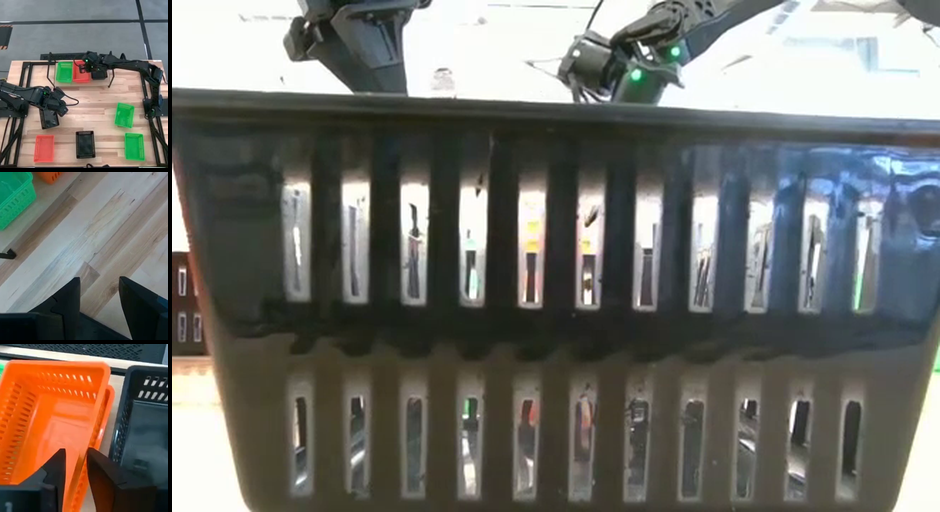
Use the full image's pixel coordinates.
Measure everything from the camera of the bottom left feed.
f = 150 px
lateral correction for the black basket near column 163, row 423 (mm) = right: 112
end effector approach offset of the black basket near column 163, row 423 (mm) = 75
